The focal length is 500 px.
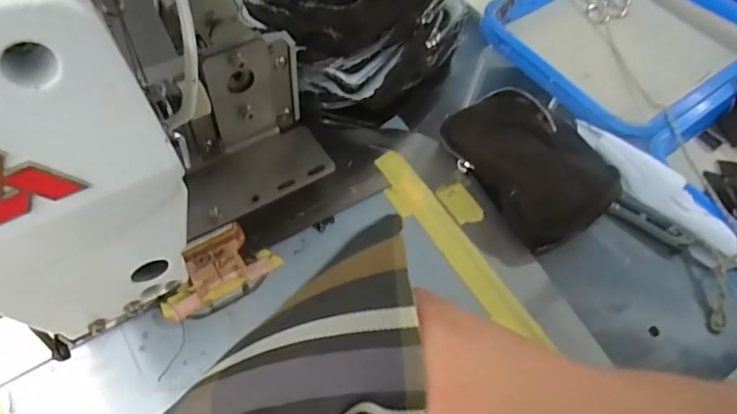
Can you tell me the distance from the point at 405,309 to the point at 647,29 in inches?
23.11

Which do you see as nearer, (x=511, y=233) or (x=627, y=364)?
(x=627, y=364)

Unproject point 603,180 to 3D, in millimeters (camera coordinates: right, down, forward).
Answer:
(192, -22, 410)

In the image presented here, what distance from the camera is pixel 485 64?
663 mm

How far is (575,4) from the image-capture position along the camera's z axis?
598 mm

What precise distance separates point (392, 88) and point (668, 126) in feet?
0.866

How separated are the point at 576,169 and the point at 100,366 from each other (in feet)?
1.252

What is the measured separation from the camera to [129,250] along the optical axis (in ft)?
0.743

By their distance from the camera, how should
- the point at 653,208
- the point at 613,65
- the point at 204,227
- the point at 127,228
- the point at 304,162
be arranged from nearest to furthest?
the point at 127,228, the point at 204,227, the point at 304,162, the point at 653,208, the point at 613,65

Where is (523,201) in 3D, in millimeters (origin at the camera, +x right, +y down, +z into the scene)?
(120, -5, 389)

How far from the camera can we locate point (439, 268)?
0.382 metres

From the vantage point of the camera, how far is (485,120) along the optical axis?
43.5 centimetres

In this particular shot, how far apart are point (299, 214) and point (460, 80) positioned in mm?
384

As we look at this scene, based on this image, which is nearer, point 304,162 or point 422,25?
point 304,162

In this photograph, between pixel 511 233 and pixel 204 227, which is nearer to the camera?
pixel 204 227

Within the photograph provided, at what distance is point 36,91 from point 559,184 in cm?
35.4

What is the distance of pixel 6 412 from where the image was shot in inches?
12.11

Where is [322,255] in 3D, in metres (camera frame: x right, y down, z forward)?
(-0.034, 0.037, 0.377)

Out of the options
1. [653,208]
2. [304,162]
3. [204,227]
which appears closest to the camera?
[204,227]

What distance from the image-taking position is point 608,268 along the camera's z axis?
0.394 metres

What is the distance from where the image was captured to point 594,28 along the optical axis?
1.889 feet

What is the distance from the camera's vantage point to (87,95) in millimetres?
150

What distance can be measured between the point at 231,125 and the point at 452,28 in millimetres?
220
